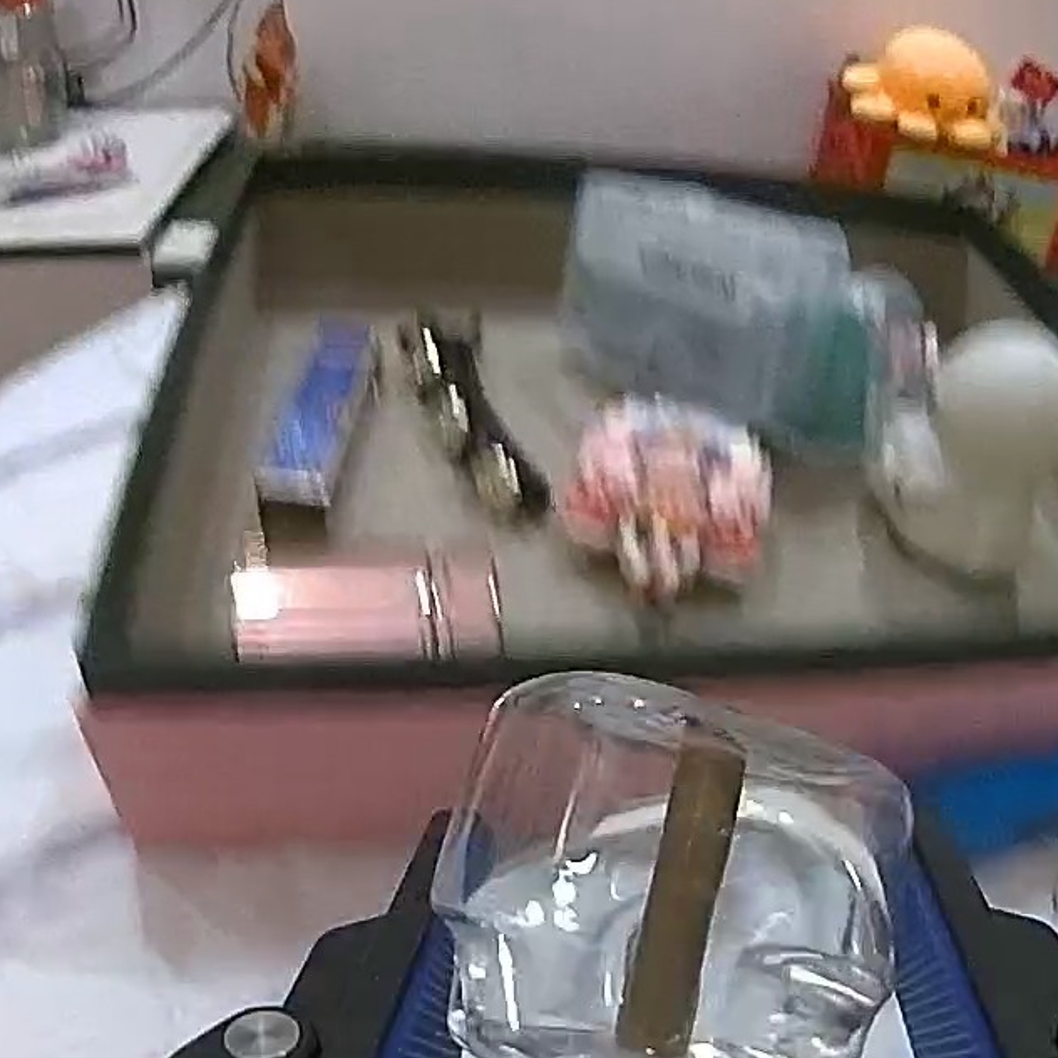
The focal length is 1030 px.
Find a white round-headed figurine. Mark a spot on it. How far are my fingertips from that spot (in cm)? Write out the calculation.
Where the fingertips would meet: at (673, 839), depth ≈ 13.1 cm
White round-headed figurine: at (1011, 400), depth ≈ 26.2 cm
Forward = object depth − fingertip depth = 26.2 − 13.1 = 13.1 cm
Right of the fingertips ≈ 9.0 cm
Down from the fingertips ≈ -8.0 cm
Distance = √(forward² + right² + down²) = √(13.1² + 9.0² + (-8.0)²) = 17.8 cm
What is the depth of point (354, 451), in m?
0.292
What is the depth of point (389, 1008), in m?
0.081
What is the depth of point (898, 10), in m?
1.228
